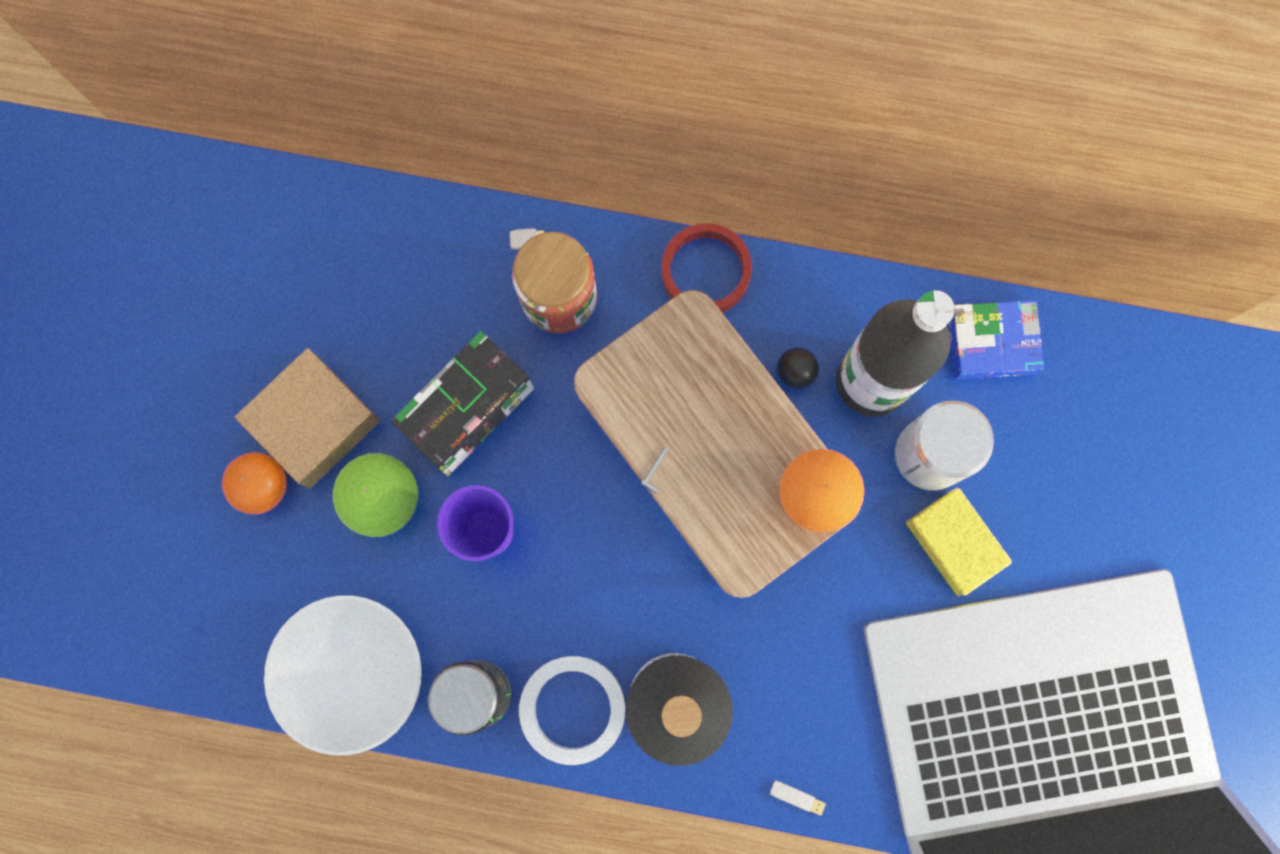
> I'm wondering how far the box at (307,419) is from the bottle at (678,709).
52 cm
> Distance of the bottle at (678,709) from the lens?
100 cm
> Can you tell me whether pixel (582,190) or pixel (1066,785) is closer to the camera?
pixel (1066,785)
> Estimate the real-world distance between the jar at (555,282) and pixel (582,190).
61 cm
